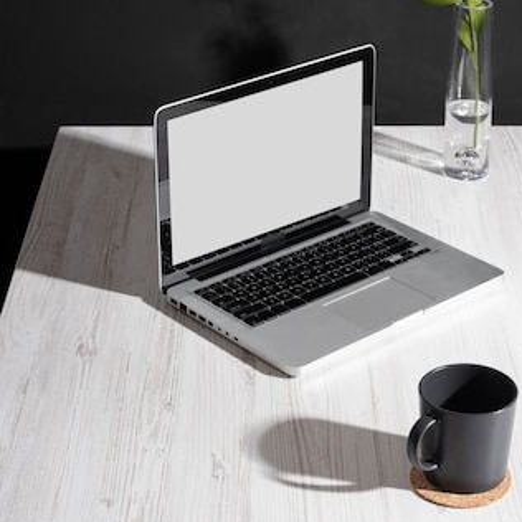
Which object, the glass vase or the black mug, has more distance to the camera?
A: the glass vase B: the black mug
Answer: A
how far between the glass vase at (x=469, y=93) and the laptop keyboard at (x=311, y=273)
A: 0.2 m B: 0.1 m C: 0.8 m D: 0.4 m
Answer: D
Tell me the distance from the viewpoint to the laptop.
A: 2.3 m B: 5.0 m
Answer: A
Give me the range from the camera to the cork coaster.
A: 1.9 m B: 3.2 m C: 5.6 m D: 1.1 m
Answer: A
Between point (x=445, y=271) and point (x=75, y=28), which is further from where the shot was taken?
A: point (x=75, y=28) B: point (x=445, y=271)
Answer: A
How far would I have to move to get from the cork coaster at (x=458, y=498) to the laptop at (x=293, y=217) in a straight line?
A: 1.0 m B: 0.2 m C: 0.5 m
Answer: C
From the camera, how far is the laptop keyboard?
A: 1.3 m B: 2.2 m
Answer: B
